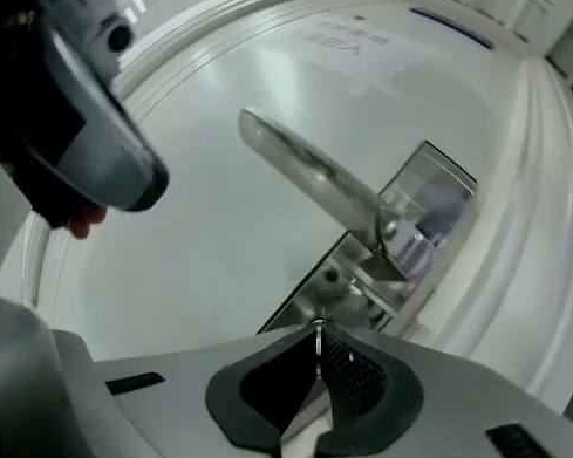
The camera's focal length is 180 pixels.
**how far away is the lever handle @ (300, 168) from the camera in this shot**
roughly 8.5cm

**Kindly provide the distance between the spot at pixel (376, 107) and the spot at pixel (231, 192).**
roughly 18.9cm

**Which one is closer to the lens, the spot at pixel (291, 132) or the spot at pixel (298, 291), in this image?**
the spot at pixel (291, 132)

